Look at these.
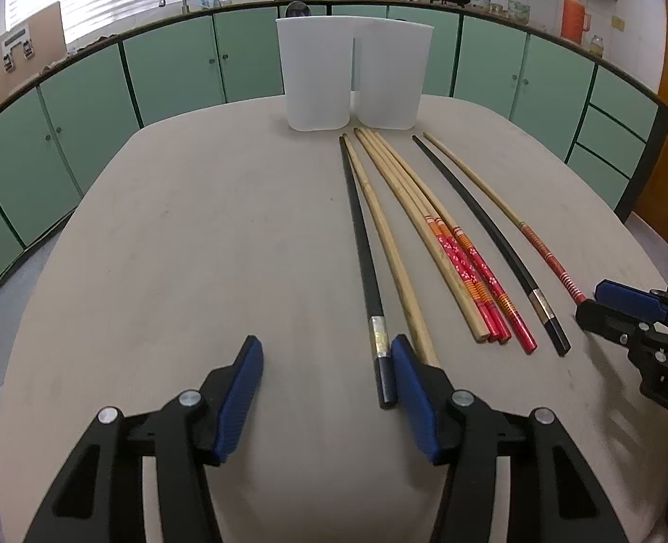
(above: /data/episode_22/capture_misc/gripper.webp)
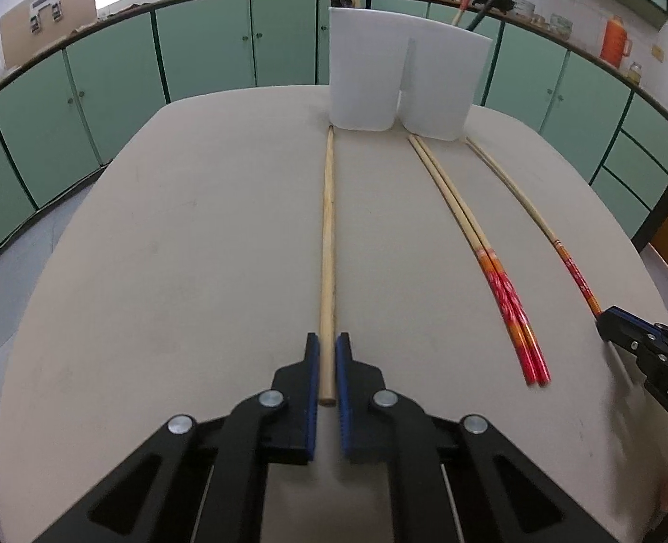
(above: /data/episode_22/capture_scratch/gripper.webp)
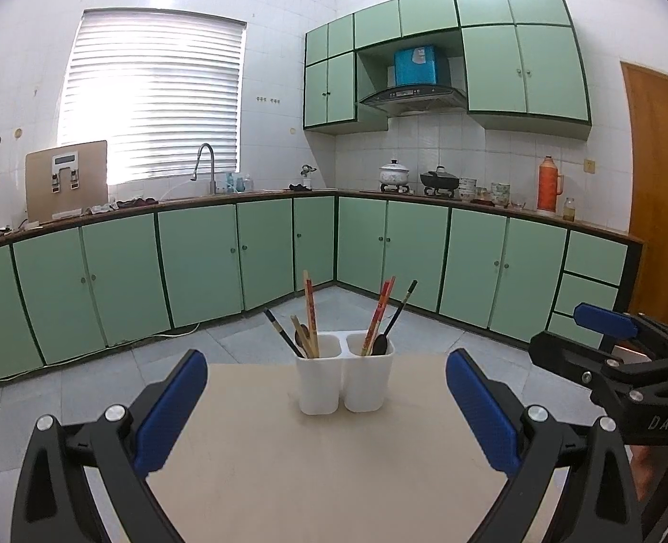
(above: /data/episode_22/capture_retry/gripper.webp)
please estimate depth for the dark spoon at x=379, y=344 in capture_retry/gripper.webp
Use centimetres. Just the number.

46.2

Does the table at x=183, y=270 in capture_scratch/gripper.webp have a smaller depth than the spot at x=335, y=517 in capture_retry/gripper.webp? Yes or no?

yes

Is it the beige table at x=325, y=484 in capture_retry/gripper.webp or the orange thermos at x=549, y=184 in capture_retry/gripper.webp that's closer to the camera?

beige table

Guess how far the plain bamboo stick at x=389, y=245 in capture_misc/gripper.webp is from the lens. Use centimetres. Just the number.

16.3

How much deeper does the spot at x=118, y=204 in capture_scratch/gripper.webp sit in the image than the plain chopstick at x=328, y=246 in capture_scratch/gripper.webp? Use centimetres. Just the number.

2.5

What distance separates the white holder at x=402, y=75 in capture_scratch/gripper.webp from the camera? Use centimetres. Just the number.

22.1

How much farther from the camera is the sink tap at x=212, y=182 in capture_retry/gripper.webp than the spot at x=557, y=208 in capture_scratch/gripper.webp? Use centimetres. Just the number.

171.0

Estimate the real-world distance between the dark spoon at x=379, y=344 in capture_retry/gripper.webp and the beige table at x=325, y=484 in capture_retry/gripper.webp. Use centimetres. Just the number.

23.7

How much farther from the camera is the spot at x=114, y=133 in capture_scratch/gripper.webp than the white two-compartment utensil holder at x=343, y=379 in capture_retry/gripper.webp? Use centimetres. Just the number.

57.0

